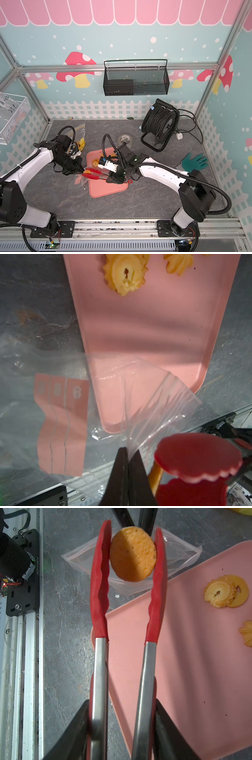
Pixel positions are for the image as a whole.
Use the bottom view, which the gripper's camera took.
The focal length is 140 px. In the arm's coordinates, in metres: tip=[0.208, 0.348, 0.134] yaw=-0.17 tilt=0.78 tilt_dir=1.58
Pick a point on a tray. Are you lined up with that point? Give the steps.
Tray: pixel (196, 682)
Where the gripper would land, going straight down: (137, 693)
Gap right in the picture ≈ 0.083 m
Gap up in the picture ≈ 0.015 m
Picture right, in the arm's axes = (cos(yaw), sin(yaw)) = (cos(-0.17), sin(-0.17)) = (0.986, -0.169)
Picture up, in the arm's axes = (-sin(yaw), cos(yaw)) = (0.169, 0.986)
Move = gap right × picture right + gap up × picture up = 0.083 × (0.986, -0.169) + 0.015 × (0.169, 0.986) = (0.084, 0.001) m
Goal = tip + move = (0.208, 0.348) + (0.084, 0.001) = (0.292, 0.349) m
Length of the move = √(0.084² + 0.001²) = 0.084 m
Lined up (within 0.02 m)? 0.084 ≥ 0.02, so no
